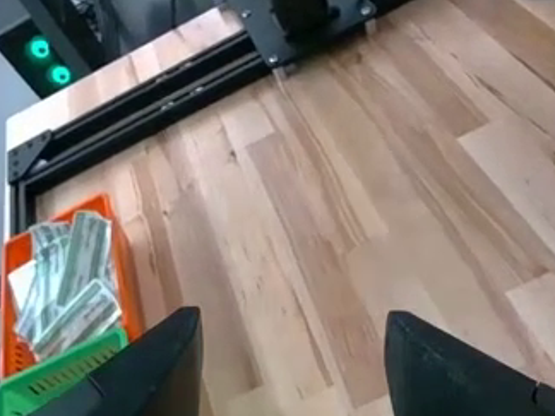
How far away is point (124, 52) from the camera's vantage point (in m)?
2.236

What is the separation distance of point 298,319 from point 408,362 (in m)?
0.331

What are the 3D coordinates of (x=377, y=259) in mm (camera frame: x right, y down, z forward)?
(76, 40, 429)

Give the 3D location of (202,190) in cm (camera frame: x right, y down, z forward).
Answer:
(-7.3, -1.6, 53.9)

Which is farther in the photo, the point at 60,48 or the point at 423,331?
the point at 60,48

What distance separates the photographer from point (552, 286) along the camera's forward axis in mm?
372

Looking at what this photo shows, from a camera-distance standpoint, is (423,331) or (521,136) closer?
(423,331)

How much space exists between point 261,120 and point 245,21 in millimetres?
144

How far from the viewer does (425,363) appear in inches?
3.41

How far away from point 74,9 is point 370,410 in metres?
1.966

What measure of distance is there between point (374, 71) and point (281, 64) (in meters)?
0.096

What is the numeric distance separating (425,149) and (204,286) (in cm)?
22.0

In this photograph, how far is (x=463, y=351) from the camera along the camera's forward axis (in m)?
0.085

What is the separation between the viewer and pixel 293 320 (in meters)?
0.419

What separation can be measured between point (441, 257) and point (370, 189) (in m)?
0.090

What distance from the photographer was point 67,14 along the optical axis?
180.6 cm

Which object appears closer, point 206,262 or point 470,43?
point 206,262

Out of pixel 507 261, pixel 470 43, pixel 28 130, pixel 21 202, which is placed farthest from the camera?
pixel 28 130

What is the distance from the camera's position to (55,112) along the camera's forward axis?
2.317 ft

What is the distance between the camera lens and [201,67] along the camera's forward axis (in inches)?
25.43

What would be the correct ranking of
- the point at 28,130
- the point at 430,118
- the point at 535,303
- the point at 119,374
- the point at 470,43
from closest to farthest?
the point at 119,374 → the point at 535,303 → the point at 430,118 → the point at 470,43 → the point at 28,130

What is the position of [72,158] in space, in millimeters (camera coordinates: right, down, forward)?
(-230, -55, 617)

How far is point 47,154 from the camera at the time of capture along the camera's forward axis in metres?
0.638
